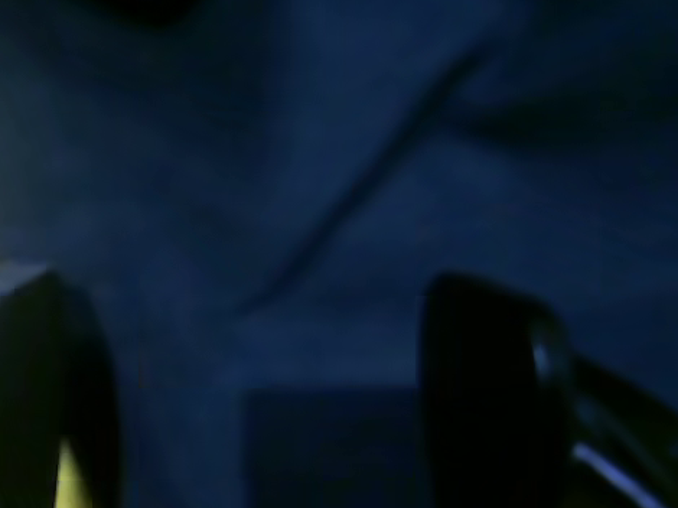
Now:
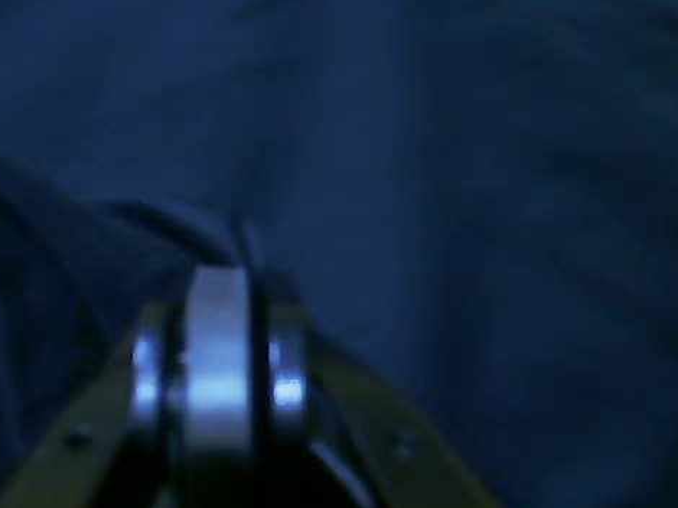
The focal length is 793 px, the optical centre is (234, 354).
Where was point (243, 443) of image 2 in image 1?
moved
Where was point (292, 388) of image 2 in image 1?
moved
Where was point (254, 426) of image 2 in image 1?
moved
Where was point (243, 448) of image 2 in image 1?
moved
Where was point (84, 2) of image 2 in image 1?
out of view
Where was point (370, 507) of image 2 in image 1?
on the gripper
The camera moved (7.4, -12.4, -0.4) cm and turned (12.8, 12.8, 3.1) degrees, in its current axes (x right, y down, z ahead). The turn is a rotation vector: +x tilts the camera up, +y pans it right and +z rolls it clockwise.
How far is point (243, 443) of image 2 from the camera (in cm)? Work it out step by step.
In image 1: it moved, so can't triangulate
Depth ≈ 9.4 cm
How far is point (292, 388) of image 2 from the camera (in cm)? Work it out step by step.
In image 1: it moved, so can't triangulate
Depth ≈ 9.2 cm
